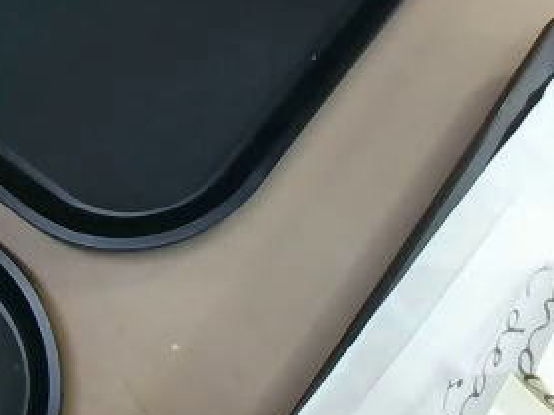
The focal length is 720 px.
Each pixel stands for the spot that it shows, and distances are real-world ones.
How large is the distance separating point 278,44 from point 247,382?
0.419 feet

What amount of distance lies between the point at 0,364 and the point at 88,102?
0.333ft

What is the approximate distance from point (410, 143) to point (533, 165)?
47 millimetres

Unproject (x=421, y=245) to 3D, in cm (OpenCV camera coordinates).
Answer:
(5.0, 1.3, 24.5)

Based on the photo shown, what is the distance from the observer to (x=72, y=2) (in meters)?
0.273

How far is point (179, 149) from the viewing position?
26.2 cm

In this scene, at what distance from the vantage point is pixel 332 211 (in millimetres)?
262

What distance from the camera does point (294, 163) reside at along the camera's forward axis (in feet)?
0.870

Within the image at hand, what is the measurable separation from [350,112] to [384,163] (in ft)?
0.078

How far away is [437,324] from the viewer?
0.747ft

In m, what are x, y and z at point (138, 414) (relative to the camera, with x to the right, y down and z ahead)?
(-0.049, 0.071, 0.240)

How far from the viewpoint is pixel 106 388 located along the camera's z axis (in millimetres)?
241

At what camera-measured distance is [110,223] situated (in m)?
0.254

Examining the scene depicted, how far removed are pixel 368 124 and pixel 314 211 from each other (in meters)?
0.040

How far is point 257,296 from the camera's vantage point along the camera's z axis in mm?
253

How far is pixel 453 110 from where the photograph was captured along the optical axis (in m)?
0.275

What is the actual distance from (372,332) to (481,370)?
3.7 cm

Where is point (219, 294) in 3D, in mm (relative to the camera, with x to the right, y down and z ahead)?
(-20, 31, 251)
